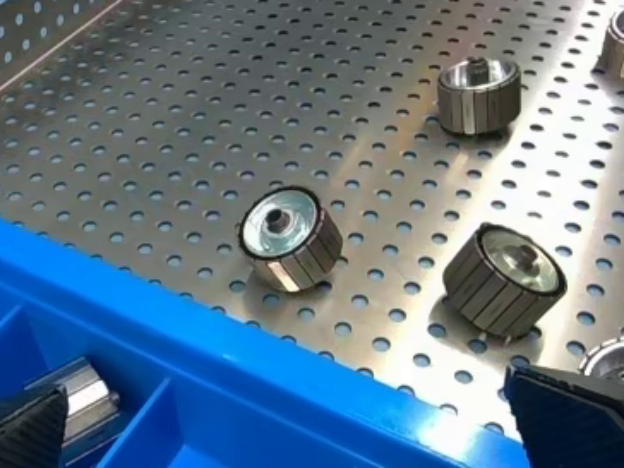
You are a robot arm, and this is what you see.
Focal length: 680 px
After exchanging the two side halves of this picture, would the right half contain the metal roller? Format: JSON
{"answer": "no"}
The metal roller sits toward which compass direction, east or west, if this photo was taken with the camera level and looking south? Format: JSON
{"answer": "west"}
